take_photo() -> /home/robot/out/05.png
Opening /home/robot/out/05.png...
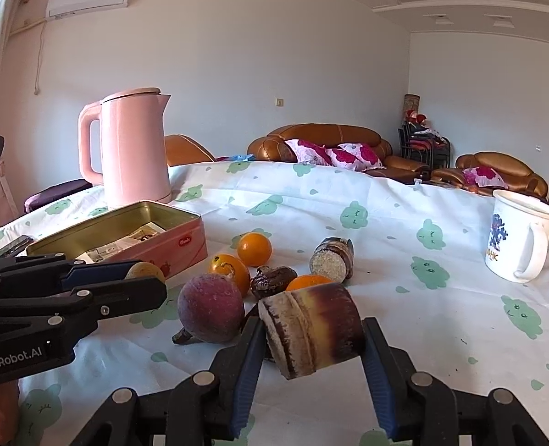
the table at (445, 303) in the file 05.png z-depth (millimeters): 216
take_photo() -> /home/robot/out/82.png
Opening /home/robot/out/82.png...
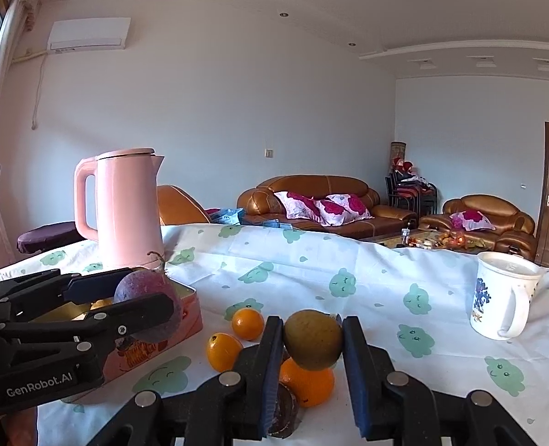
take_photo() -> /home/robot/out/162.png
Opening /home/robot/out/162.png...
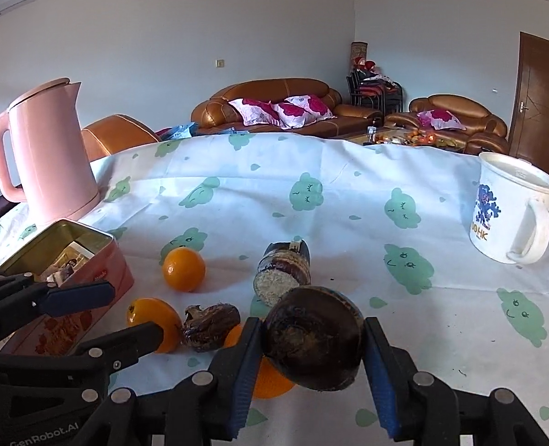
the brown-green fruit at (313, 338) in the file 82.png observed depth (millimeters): 101
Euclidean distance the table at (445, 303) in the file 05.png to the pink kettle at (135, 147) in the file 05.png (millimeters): 517
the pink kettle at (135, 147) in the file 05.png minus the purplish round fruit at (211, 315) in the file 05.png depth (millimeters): 280
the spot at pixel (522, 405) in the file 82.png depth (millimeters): 137
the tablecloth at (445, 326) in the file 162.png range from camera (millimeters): 164
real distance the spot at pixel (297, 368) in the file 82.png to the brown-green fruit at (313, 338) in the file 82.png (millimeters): 119
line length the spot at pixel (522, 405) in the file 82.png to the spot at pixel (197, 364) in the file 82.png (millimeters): 318
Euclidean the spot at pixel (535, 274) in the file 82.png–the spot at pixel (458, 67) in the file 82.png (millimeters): 4396
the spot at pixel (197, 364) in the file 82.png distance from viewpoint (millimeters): 243
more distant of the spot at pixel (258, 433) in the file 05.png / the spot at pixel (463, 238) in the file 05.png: spot at pixel (463, 238) in the file 05.png
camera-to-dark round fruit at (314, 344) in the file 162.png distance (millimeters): 97
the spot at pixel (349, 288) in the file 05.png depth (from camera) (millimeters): 249
